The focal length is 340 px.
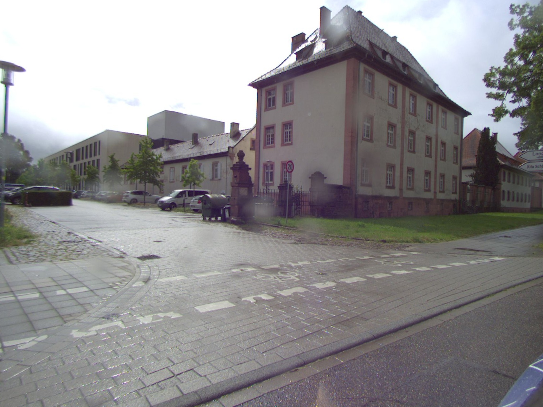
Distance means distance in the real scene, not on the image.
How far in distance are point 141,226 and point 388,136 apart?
20.8 m

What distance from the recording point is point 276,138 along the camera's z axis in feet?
97.4

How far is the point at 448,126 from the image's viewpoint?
119 ft

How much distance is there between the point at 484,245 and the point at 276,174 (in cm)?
1977

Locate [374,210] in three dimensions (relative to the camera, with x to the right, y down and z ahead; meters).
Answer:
(8.00, 0.51, 26.23)

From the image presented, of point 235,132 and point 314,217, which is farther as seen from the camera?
point 235,132

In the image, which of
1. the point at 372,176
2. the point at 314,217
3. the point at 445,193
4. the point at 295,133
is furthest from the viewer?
the point at 445,193

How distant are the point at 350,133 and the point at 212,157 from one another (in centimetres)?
1798

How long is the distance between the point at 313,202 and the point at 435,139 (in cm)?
1964

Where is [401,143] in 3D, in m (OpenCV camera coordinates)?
(11.19, -4.93, 29.03)

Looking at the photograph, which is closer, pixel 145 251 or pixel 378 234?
pixel 145 251

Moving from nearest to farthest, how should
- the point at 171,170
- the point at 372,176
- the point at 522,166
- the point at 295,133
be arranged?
the point at 522,166, the point at 372,176, the point at 295,133, the point at 171,170

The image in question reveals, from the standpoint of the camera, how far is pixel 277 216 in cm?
1903

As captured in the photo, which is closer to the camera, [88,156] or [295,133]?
[295,133]

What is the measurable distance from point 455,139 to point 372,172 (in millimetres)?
17686

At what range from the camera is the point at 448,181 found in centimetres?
3657

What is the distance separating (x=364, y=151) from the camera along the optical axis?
82.5 feet

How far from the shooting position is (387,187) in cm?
2762

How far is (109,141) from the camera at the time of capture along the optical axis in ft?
221

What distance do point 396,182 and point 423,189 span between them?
218 inches

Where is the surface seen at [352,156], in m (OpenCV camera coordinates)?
(5.76, -3.21, 24.06)

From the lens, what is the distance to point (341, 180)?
24.6 meters

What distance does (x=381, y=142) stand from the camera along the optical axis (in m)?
26.8
